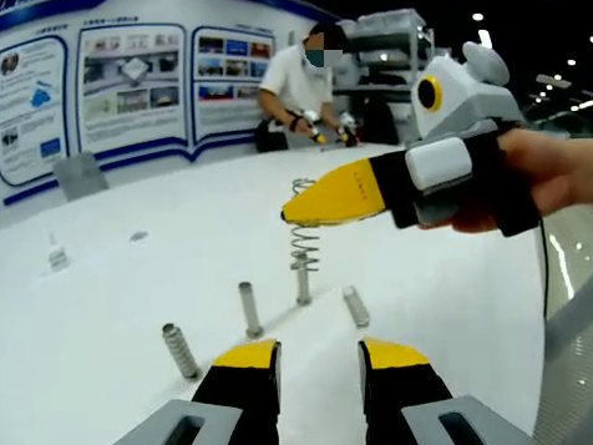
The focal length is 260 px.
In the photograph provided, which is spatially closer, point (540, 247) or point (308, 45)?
point (540, 247)

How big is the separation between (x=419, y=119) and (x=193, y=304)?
0.292 metres

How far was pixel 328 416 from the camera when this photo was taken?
0.151 meters

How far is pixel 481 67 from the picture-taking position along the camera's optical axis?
0.126 metres

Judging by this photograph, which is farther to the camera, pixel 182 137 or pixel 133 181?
pixel 182 137

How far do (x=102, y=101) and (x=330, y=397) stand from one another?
223.5 cm

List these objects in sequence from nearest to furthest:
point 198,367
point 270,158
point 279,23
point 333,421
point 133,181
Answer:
point 333,421
point 198,367
point 270,158
point 133,181
point 279,23

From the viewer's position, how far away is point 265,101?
4.444 feet

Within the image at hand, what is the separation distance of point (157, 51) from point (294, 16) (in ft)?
5.643

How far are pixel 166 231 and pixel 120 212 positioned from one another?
0.780ft

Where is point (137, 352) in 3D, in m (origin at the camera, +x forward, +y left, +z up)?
(0.200, 0.156, -0.125)

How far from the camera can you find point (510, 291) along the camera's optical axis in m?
0.246

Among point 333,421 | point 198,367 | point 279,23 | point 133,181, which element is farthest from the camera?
point 279,23

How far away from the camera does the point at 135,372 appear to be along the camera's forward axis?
0.581 feet

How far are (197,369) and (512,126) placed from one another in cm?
30.3

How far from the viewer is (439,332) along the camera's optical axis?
0.214m

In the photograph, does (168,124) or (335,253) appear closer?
(335,253)

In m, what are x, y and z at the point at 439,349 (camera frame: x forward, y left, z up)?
(0.194, -0.127, -0.117)

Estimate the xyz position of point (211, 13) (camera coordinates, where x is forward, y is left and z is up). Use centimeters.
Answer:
(177.8, 83.1, 191.5)

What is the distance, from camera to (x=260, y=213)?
0.527 m

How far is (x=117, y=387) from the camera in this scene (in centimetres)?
15.7

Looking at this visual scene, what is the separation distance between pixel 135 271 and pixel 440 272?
1.402 ft

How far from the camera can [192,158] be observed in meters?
2.216
